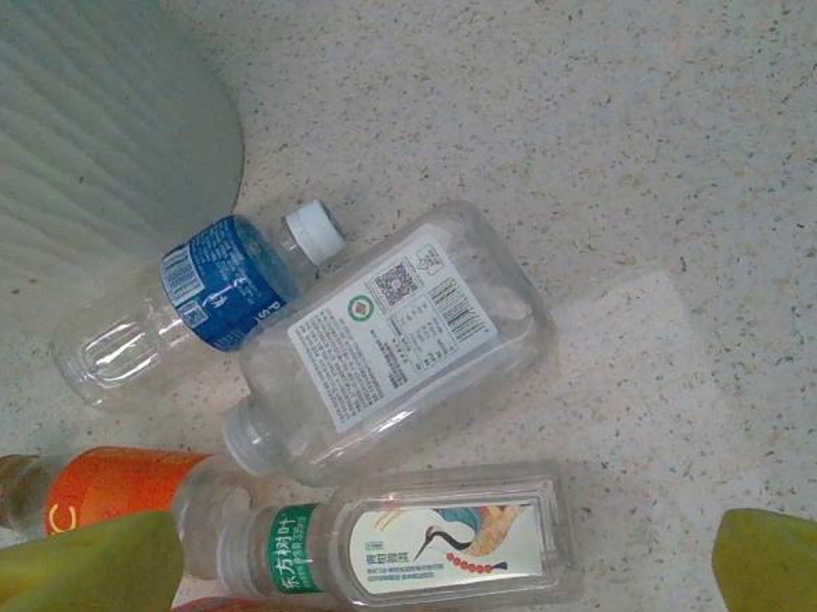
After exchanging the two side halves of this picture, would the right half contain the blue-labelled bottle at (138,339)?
Yes
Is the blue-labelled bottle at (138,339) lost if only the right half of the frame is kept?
Yes
